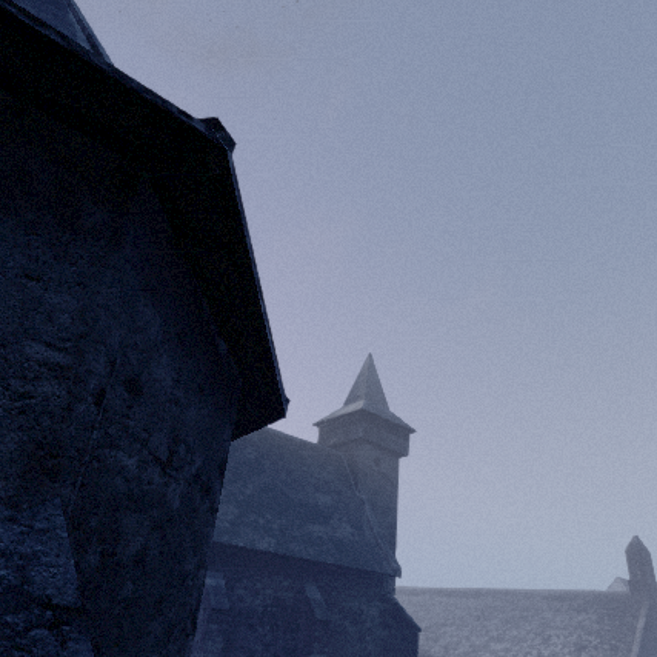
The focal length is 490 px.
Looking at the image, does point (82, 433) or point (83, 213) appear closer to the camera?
point (82, 433)

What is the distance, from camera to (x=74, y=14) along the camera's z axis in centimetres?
574

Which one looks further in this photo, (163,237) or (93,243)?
(163,237)

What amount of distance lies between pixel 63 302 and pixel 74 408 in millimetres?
595

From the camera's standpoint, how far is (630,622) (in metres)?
34.3

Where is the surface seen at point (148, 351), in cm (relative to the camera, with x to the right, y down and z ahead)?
(-131, 19, 354)

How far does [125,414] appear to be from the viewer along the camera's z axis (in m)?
3.21

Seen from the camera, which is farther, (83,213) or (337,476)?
(337,476)

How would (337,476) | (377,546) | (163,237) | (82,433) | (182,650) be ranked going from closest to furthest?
(82,433) → (163,237) → (182,650) → (377,546) → (337,476)

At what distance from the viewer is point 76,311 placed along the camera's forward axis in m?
2.76

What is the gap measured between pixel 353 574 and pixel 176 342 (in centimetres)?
1965

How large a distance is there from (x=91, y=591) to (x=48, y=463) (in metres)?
0.98

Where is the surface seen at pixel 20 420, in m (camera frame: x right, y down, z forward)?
(-1.53, 0.47, 2.37)

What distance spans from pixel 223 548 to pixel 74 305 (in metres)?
17.0

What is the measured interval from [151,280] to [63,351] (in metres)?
1.06

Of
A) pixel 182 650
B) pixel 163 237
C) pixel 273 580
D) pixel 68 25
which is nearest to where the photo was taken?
pixel 163 237

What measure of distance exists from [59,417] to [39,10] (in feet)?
14.2

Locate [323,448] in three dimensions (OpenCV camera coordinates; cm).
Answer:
(-28, 677, 2664)

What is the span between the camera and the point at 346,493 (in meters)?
24.6

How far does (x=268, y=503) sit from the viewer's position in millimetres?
20528

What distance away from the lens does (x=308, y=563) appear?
19.3 m

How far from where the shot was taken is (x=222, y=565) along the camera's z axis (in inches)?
674

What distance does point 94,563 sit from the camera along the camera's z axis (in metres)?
2.85
